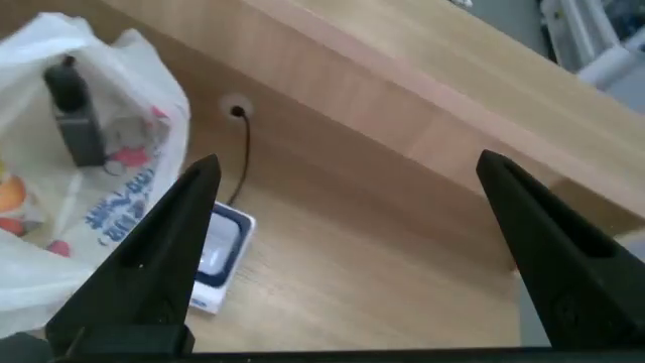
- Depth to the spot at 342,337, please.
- Around 46.1 centimeters.
